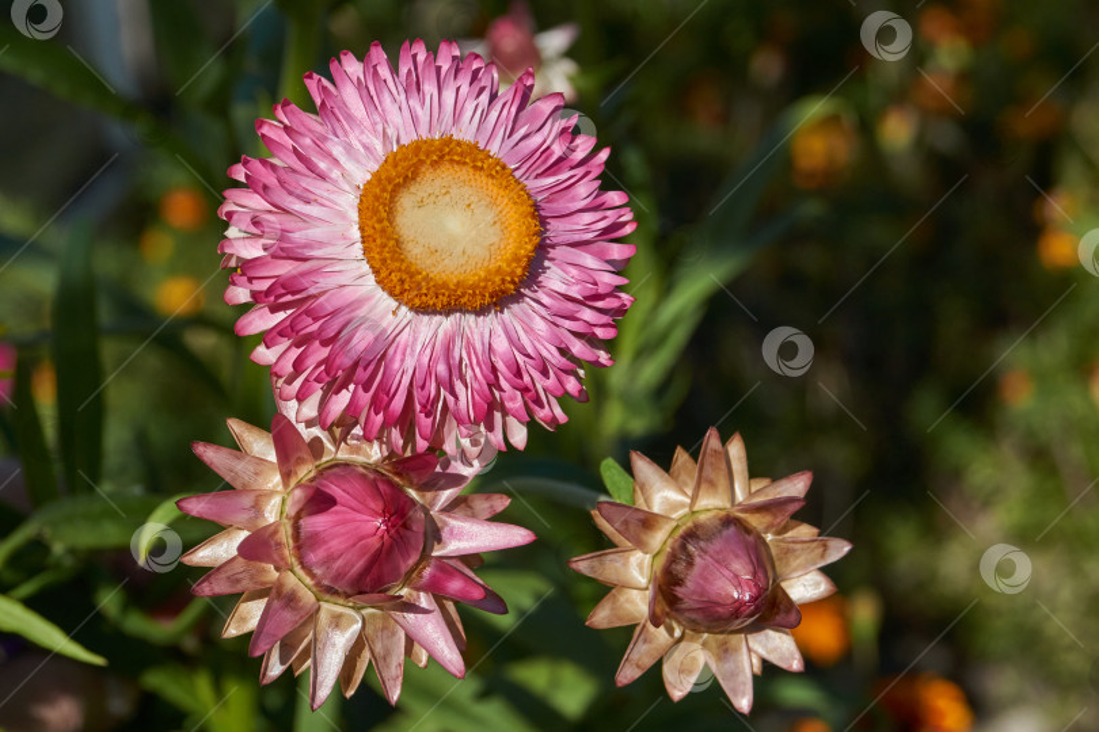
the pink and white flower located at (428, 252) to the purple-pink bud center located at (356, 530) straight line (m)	0.037
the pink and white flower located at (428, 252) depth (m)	0.194
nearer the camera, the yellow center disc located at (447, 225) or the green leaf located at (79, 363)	yellow center disc
